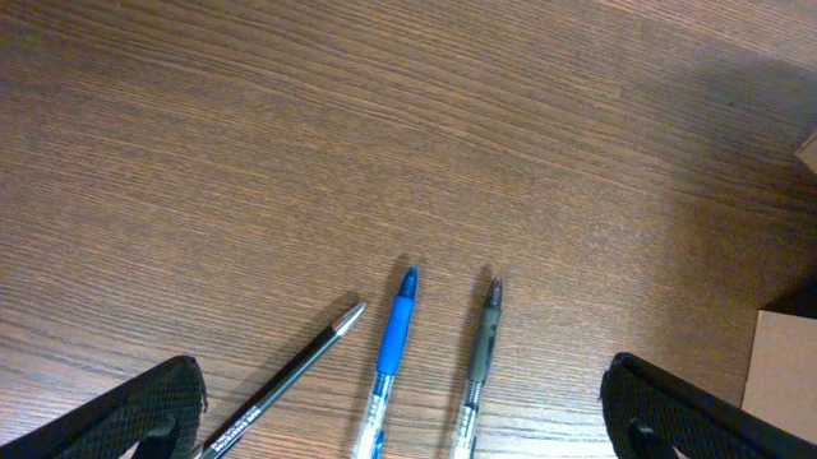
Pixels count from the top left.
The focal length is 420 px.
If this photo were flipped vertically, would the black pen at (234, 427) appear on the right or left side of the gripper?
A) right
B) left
B
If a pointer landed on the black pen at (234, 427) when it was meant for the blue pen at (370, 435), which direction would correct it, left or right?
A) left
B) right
B
